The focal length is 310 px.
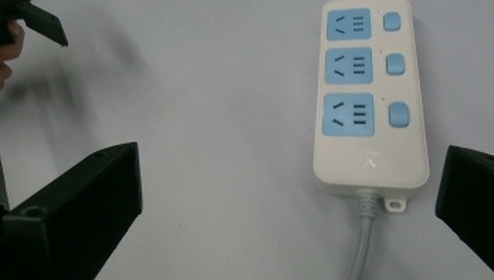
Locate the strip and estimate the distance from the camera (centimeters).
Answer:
(368, 92), 21.3 centimeters

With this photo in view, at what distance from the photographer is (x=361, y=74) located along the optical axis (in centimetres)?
22.1

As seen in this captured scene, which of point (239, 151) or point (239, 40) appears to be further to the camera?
point (239, 40)

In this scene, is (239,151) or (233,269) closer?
(233,269)

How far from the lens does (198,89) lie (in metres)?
0.292

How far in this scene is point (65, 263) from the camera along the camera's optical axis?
2.51 inches

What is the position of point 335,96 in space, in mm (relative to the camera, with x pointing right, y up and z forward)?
(64, 32, 218)

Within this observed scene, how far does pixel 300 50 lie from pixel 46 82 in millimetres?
287

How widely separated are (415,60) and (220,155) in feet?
0.537

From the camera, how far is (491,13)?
9.70 inches

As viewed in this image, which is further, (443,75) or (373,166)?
(443,75)

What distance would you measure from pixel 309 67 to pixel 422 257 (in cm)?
16.8

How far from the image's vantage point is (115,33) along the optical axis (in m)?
0.360

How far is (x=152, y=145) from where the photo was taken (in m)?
0.278

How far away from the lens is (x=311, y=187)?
22.5 cm

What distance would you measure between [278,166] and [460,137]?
131mm

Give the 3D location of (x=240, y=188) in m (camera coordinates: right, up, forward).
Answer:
(-0.005, -0.037, 0.239)

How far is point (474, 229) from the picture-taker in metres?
0.080
